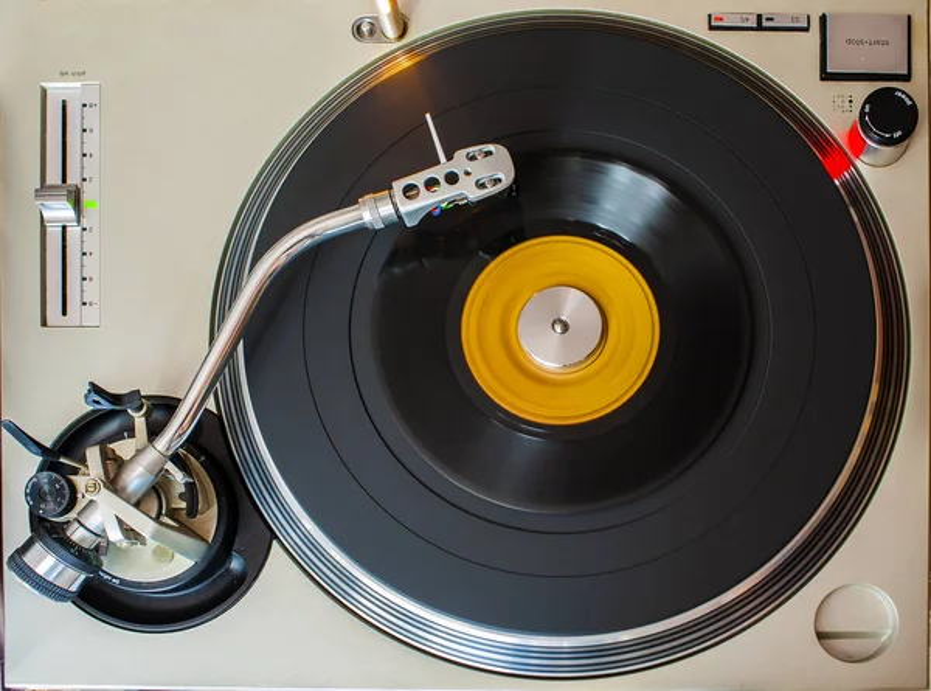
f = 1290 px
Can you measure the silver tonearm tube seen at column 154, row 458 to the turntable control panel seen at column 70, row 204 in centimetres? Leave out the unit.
14.0
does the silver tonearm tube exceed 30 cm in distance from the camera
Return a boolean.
true
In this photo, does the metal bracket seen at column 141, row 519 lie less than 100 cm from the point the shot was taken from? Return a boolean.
true
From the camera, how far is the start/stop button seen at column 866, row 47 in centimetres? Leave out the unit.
63.7
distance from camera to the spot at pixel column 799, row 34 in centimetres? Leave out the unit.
64.0
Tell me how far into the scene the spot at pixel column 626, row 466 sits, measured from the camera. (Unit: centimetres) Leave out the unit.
59.9
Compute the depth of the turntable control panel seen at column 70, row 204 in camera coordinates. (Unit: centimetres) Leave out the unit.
62.7
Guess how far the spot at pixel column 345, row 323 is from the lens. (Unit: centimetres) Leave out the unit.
60.1
